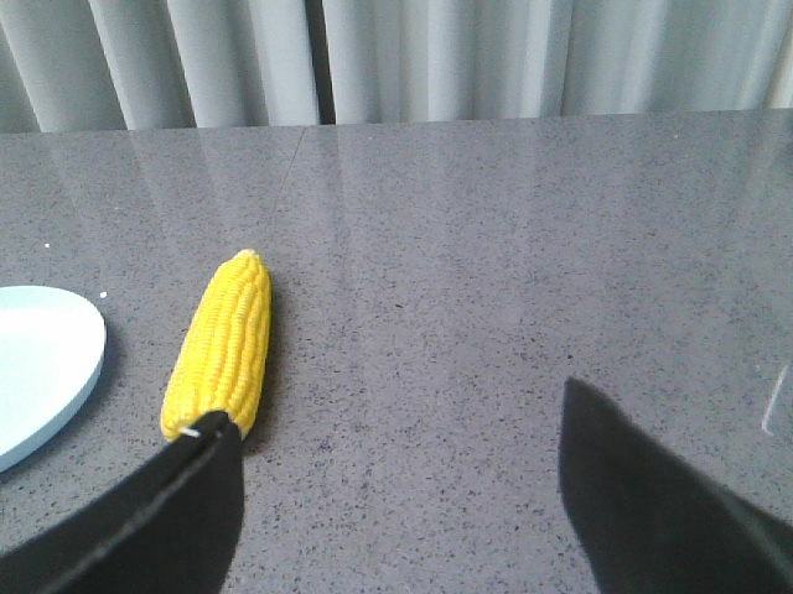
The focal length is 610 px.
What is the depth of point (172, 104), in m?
0.764
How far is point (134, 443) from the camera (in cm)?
35.8
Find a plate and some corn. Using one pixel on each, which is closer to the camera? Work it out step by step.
Plate: pixel (53, 334), depth ≈ 43.1 cm
Corn: pixel (218, 370), depth ≈ 33.9 cm
Compare the depths: 33.9 < 43.1
Answer: corn
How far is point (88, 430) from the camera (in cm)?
36.8
